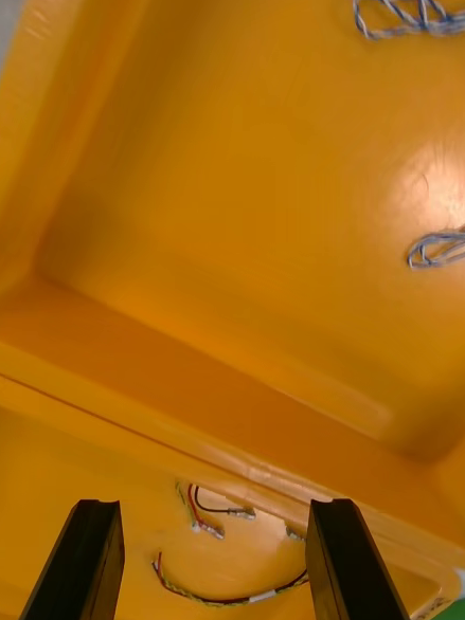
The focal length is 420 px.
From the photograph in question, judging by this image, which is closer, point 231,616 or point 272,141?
point 272,141

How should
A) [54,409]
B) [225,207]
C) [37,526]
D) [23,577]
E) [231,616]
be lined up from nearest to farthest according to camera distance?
[54,409] < [225,207] < [37,526] < [23,577] < [231,616]

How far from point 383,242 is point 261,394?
0.368 ft

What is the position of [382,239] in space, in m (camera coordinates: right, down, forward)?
(0.082, -0.038, 0.230)

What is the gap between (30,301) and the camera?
0.204 meters

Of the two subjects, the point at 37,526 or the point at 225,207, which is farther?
the point at 37,526

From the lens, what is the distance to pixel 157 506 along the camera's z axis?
302 mm

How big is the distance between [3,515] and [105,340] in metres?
0.191

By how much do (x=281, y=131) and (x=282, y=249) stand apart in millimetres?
60

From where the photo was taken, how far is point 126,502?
29.8 cm

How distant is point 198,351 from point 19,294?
0.340 feet

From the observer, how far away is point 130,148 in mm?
203

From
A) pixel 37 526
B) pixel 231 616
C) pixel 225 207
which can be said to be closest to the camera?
pixel 225 207

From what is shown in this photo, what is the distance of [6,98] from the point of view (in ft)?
0.439

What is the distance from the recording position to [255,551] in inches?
12.88

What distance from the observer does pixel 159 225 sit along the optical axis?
0.721ft

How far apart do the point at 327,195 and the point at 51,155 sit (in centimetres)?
13.4

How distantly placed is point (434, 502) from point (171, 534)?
0.615 feet

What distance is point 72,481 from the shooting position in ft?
0.945

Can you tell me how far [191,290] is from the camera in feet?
0.774

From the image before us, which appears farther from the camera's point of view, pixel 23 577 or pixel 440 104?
pixel 23 577

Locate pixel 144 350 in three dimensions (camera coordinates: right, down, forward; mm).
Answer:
(-47, 22, 224)

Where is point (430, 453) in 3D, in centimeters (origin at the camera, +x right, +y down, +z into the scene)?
(14.0, 10.1, 29.8)
